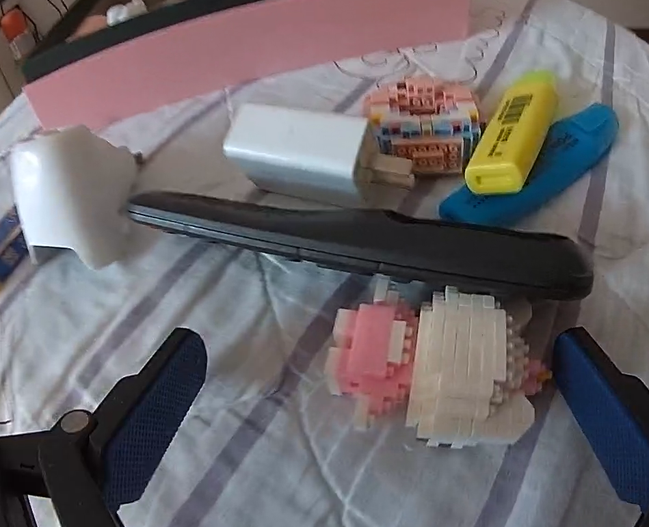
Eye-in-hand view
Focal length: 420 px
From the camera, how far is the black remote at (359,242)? 4.3in.
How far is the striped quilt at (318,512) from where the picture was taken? 3.7in.
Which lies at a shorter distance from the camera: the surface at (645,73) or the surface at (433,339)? The surface at (433,339).
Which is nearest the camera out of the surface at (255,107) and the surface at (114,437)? The surface at (114,437).
